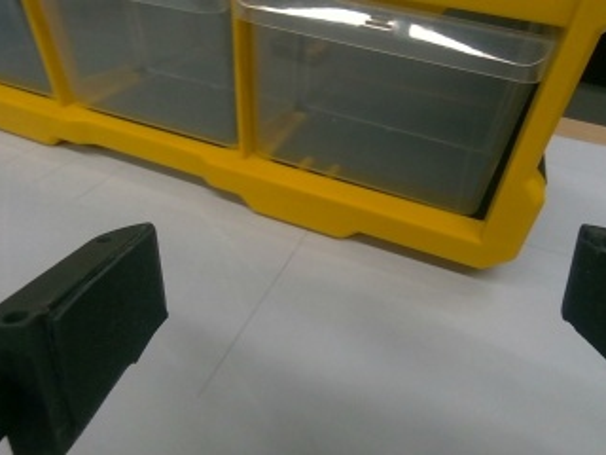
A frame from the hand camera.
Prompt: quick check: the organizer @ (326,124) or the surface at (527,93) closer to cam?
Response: The surface at (527,93)

